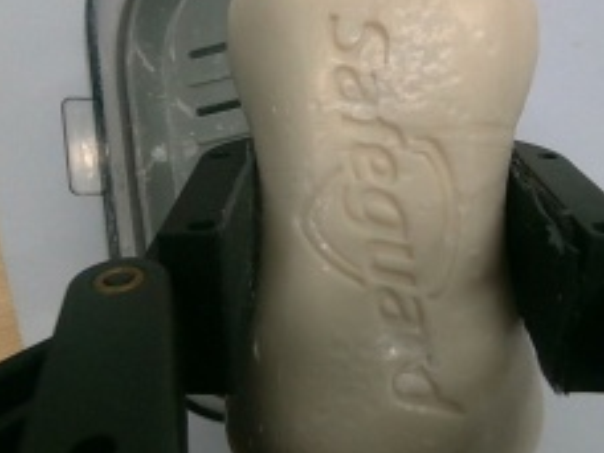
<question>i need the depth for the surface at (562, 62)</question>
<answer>roughly 0.182 m</answer>
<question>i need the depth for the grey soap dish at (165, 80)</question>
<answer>roughly 0.165 m</answer>
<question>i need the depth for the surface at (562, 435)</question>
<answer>roughly 0.170 m</answer>
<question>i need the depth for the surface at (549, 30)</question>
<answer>roughly 0.184 m</answer>
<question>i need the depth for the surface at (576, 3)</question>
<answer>roughly 0.185 m</answer>
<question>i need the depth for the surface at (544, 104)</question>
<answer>roughly 0.181 m</answer>
